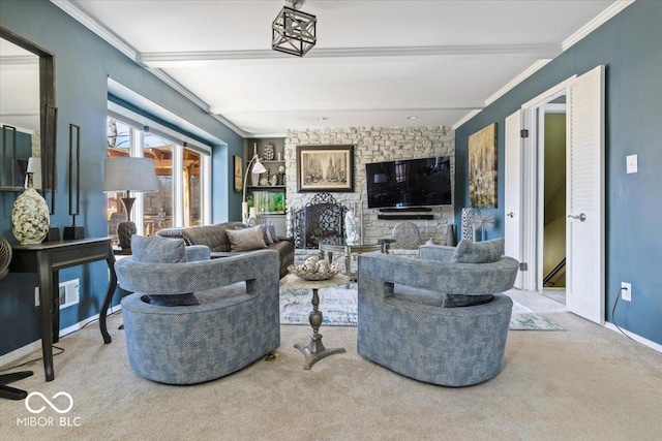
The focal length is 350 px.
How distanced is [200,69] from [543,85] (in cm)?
370

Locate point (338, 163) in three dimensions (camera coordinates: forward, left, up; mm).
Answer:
(6586, -147, 1074)

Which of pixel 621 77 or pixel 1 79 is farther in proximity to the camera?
pixel 621 77

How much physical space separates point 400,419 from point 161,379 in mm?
1248

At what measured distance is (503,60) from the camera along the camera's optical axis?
11.4 ft

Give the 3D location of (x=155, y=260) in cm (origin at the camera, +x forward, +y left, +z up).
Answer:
(187, 94, -22)

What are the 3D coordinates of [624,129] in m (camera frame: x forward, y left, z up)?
(2.64, -2.22, 0.69)

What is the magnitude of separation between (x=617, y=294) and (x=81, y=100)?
4.49 m

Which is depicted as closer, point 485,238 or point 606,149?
point 606,149

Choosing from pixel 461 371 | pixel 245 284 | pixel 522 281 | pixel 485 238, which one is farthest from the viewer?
pixel 485 238

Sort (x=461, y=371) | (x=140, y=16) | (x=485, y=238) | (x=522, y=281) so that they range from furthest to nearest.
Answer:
(x=485, y=238)
(x=522, y=281)
(x=140, y=16)
(x=461, y=371)

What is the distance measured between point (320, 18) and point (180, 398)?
2.81 metres

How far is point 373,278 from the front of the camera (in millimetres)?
2080

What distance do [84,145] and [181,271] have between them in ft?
5.97

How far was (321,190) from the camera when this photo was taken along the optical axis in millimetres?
6633

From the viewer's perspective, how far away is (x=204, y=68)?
151 inches

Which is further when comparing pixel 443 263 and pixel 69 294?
pixel 69 294

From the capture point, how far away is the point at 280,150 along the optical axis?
23.9 ft

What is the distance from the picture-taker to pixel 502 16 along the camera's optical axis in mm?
2787

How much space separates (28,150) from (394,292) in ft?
8.26

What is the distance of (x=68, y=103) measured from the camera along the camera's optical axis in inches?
104

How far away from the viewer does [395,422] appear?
156cm

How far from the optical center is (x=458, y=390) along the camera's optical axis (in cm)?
182
